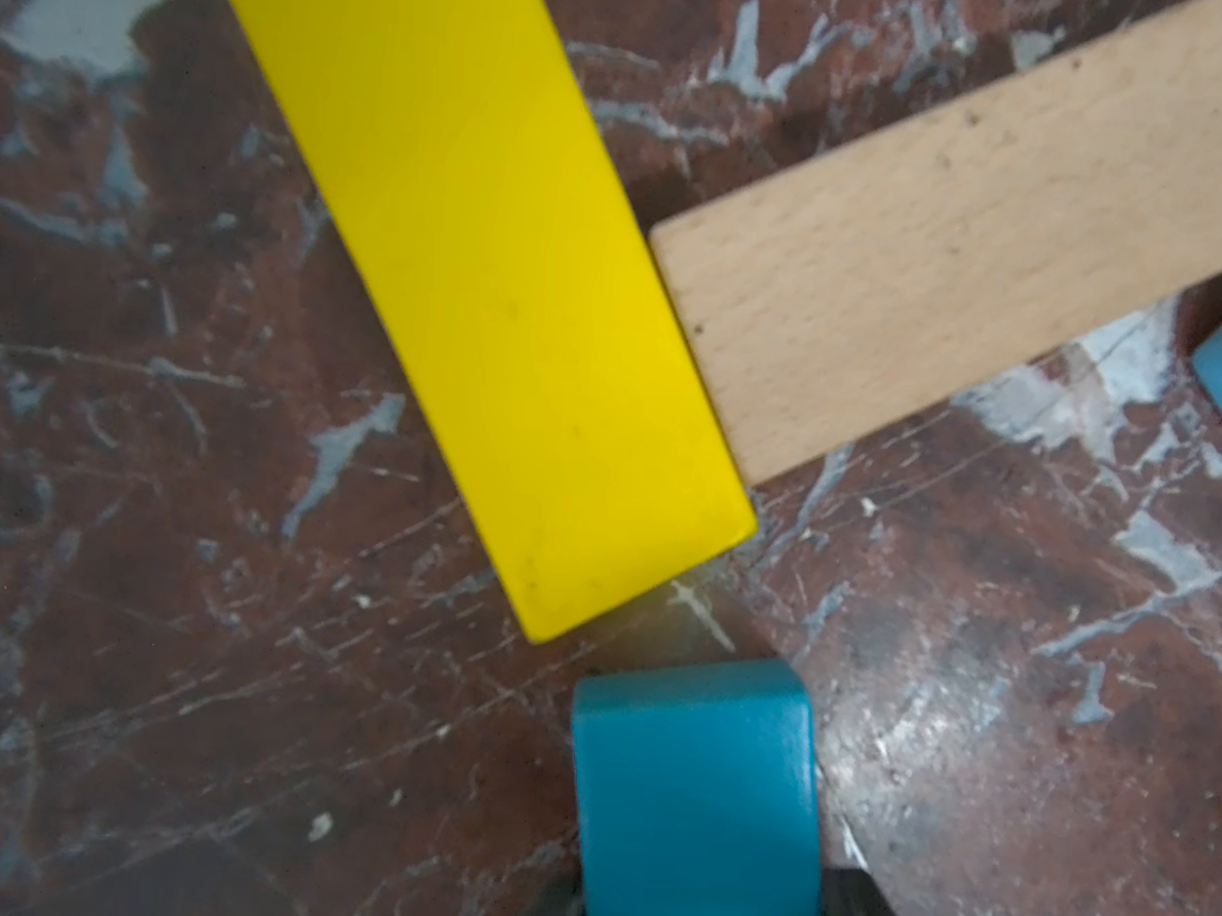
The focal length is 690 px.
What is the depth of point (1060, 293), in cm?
8.5
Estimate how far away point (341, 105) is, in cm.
7.3
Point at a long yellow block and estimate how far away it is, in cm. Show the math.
Location: (405, 41)
Edge pixels: (361, 274), (608, 159)
Size in pixels = sqrt((608 - 361)^2 + (274 - 159)^2) = 272 px
True size ≈ 2.9 cm
Depth = focal length * true size / size in pixels = 690 * 2.9 / 272 = 7.4 cm
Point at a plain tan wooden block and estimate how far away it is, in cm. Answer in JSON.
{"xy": [918, 259], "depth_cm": 8.2}
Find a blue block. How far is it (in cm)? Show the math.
Location: (692, 742)
Edge pixels: (587, 909), (819, 894)
Size in pixels = sqrt((819 - 587)^2 + (909 - 894)^2) = 232 px
True size ≈ 2.8 cm
Depth = focal length * true size / size in pixels = 690 * 2.8 / 232 = 8.3 cm
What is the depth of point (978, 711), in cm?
10.3
